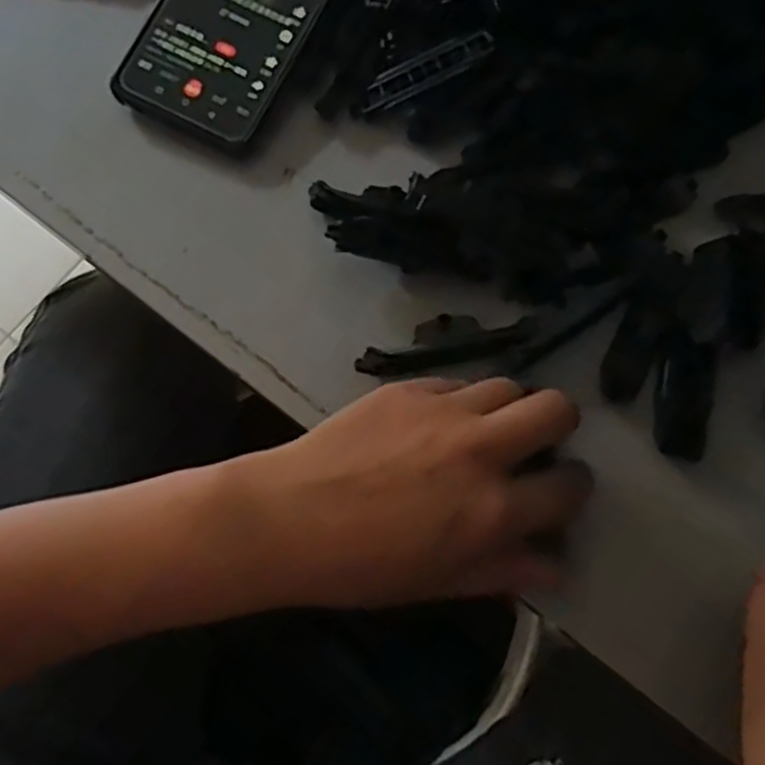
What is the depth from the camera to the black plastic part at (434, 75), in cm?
38.0
